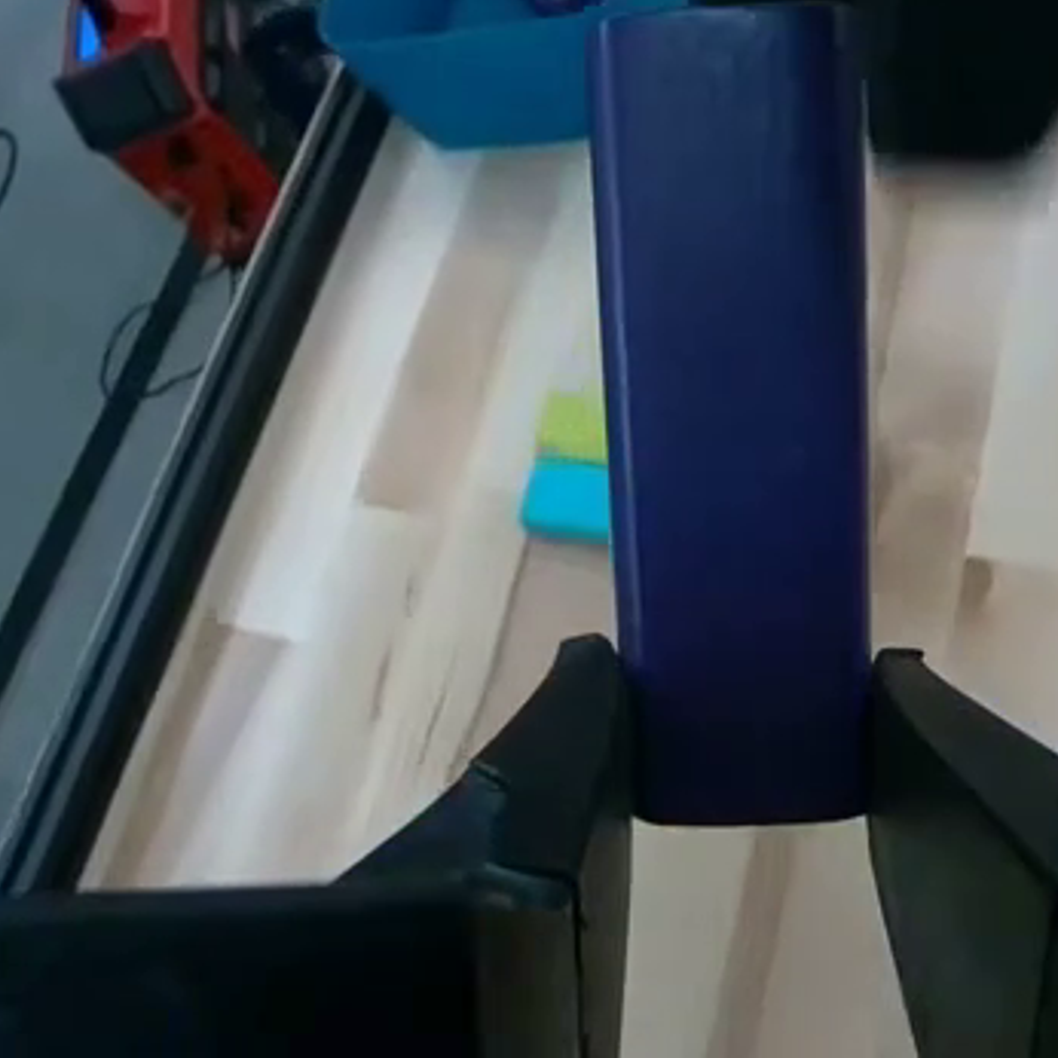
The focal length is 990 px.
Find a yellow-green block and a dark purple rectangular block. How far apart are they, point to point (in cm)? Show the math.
Yellow-green block: at (573, 435), depth ≈ 33.7 cm
Dark purple rectangular block: at (723, 84), depth ≈ 8.5 cm
Gap in the image plane ≈ 3.8 cm
Depth gap = 33.7 - 8.5 = 25.2 cm
Straight-line distance = √(gap in the image plane² + depth gap²) = √(3.8² + 25.2²) = 25.5 cm
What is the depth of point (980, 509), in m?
0.304
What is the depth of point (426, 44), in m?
0.358
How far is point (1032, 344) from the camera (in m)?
0.318
